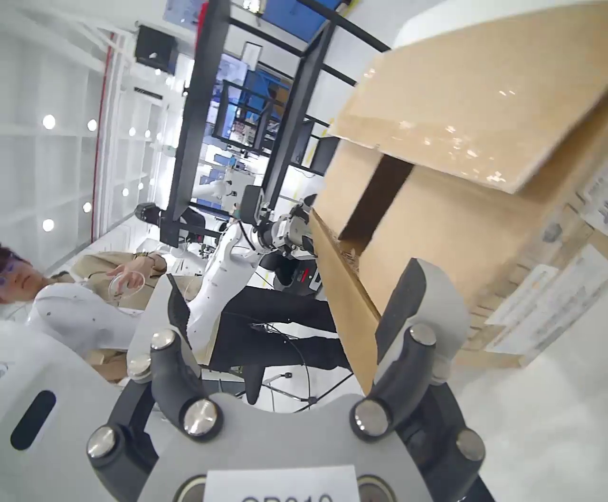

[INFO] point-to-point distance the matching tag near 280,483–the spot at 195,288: 36 inches
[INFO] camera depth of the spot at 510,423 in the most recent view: 8 inches
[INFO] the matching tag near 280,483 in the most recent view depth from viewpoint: 2 inches
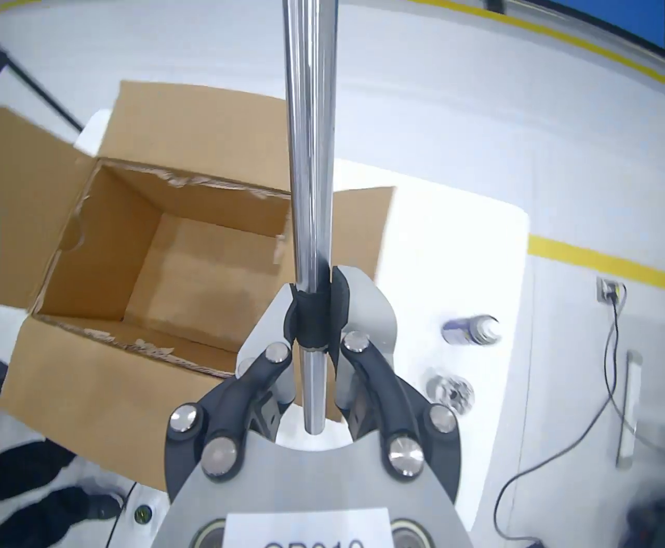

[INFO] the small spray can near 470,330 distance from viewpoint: 14 inches
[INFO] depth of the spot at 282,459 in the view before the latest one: 2 inches
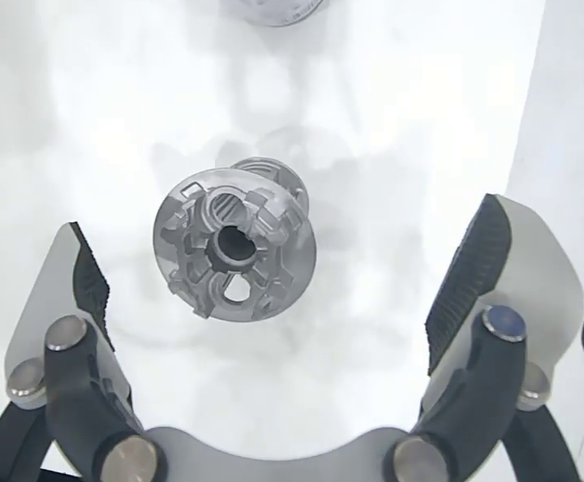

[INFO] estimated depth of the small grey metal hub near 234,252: 5 inches
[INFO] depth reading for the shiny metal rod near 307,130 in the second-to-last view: 3 inches
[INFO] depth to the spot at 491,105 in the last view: 6 inches
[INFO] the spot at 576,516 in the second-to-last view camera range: 31 inches
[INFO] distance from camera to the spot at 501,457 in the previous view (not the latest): 34 inches
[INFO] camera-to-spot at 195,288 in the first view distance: 34 inches
